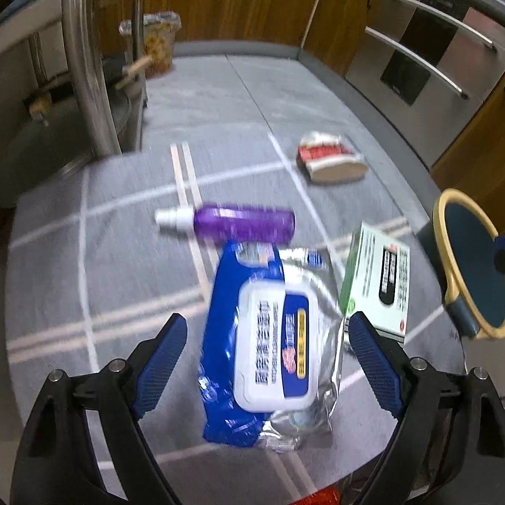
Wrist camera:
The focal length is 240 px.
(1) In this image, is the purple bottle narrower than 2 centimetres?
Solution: no
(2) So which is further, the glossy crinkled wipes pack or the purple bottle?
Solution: the purple bottle
